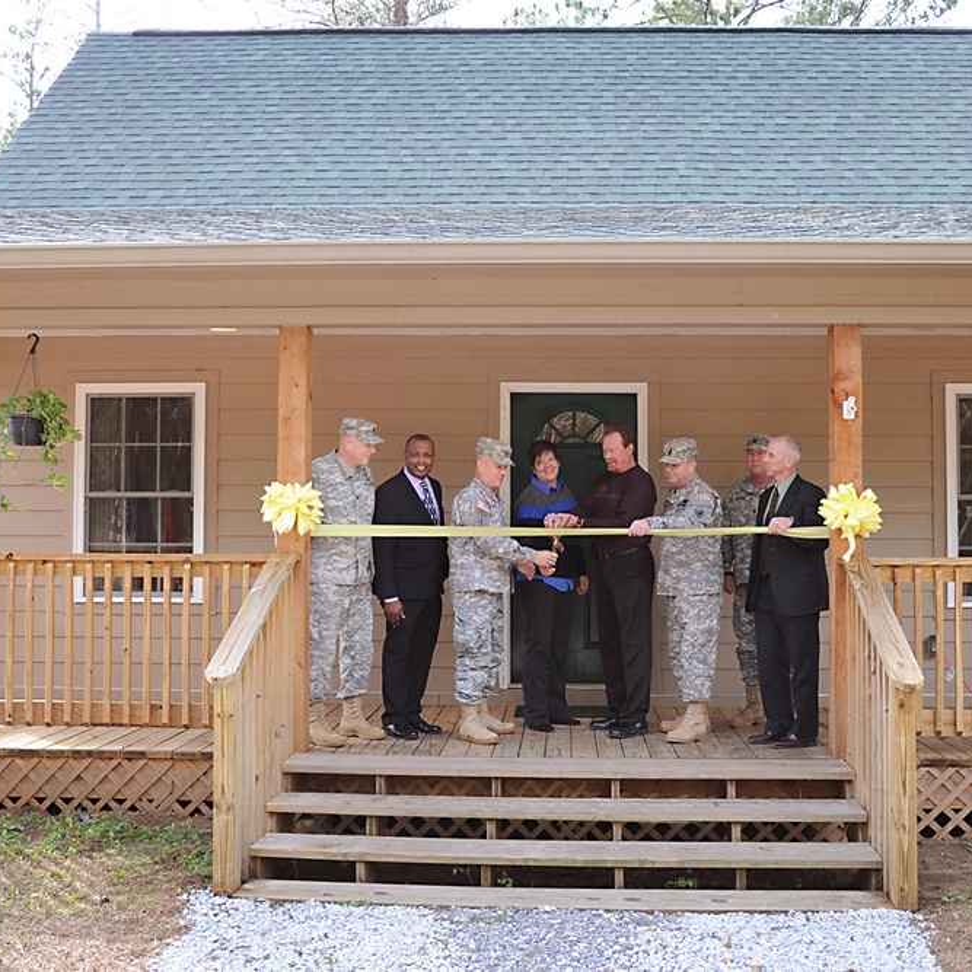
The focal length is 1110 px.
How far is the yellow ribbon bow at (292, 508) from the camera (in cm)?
540.6
